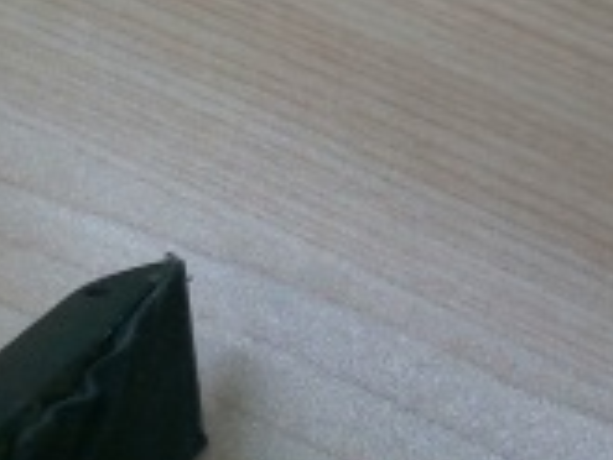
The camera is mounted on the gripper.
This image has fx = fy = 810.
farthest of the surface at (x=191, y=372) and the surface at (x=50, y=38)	surface at (x=50, y=38)
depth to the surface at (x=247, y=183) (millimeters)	119
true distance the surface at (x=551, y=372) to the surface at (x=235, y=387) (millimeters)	41
